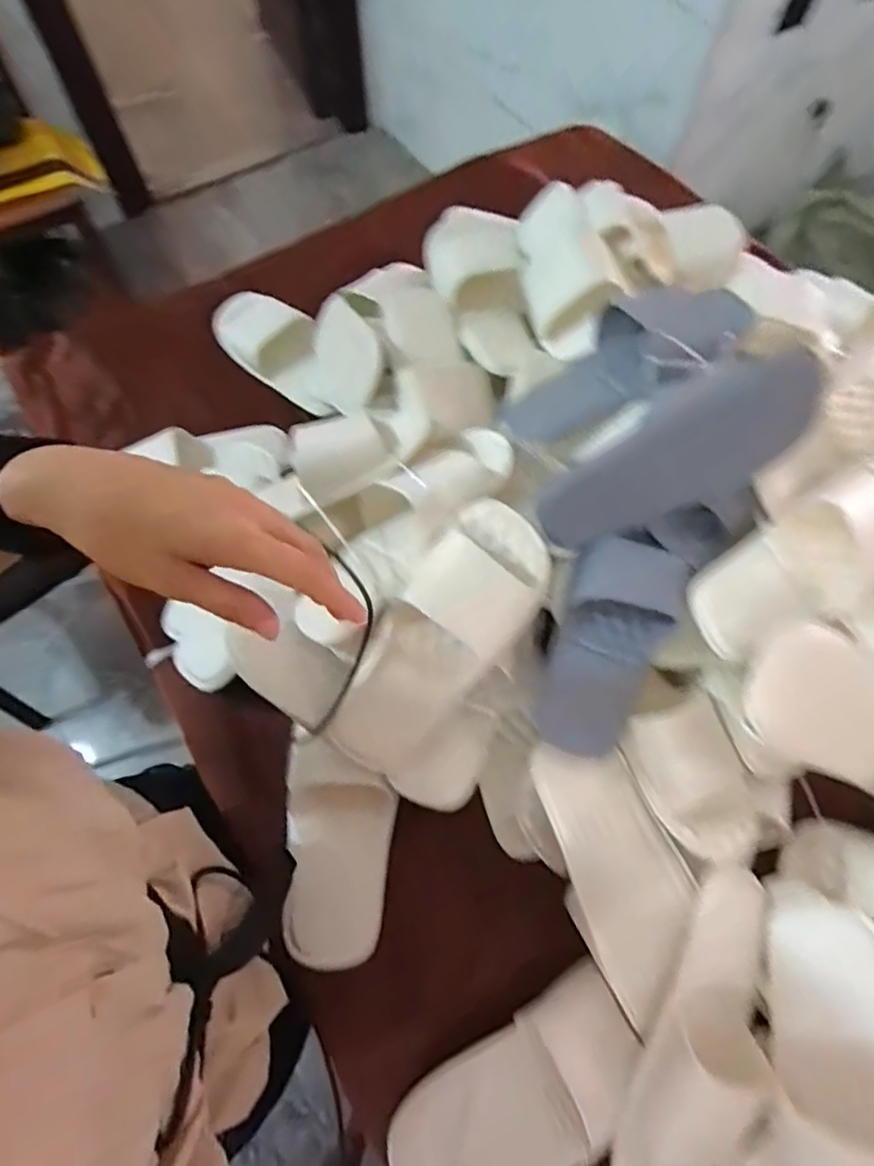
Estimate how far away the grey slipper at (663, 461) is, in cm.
54.5
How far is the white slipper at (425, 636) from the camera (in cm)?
54.2
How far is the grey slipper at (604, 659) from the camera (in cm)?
56.0
